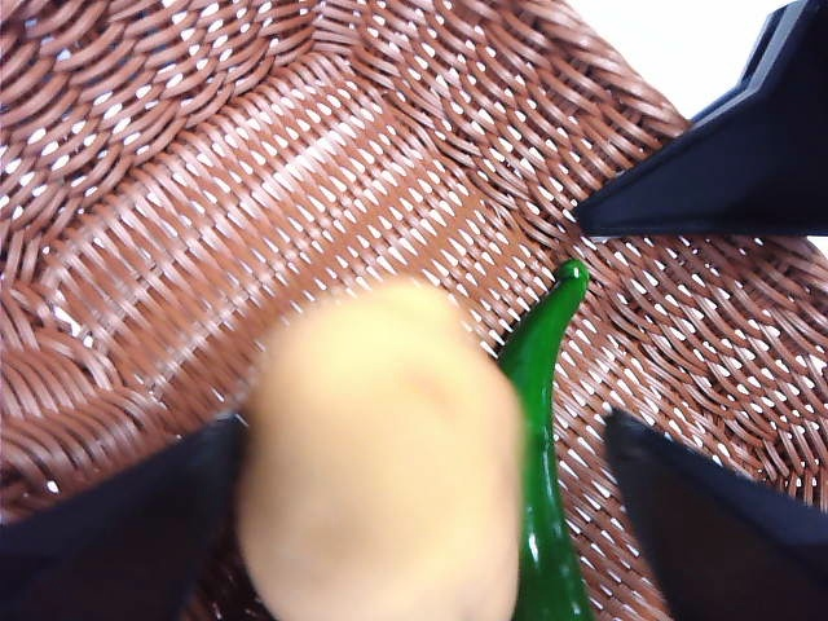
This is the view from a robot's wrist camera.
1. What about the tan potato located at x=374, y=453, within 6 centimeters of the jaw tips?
Yes
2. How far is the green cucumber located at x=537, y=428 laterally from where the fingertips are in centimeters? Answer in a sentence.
To line the gripper up with the green cucumber located at x=537, y=428, it needs to move 2.9 centimeters to the right.
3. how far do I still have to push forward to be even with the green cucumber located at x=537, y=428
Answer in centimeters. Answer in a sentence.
Moving straight along its axis, the tool tip reaches the level of the green cucumber located at x=537, y=428 after 1.6 centimeters.
